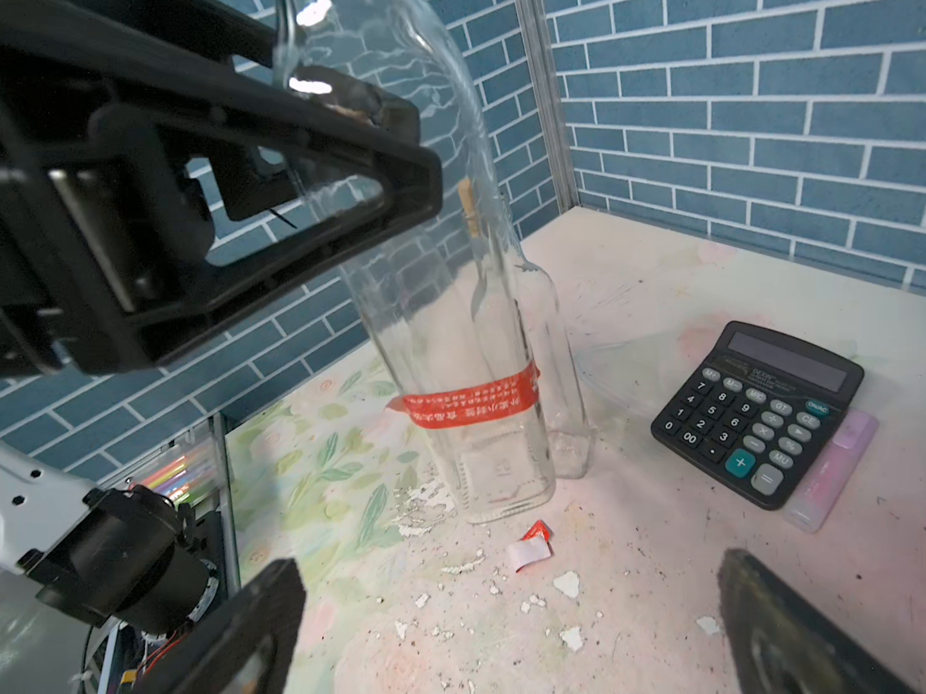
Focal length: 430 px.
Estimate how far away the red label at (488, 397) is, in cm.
18.1
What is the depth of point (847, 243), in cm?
52.2
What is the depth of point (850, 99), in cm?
44.8
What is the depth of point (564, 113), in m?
0.81
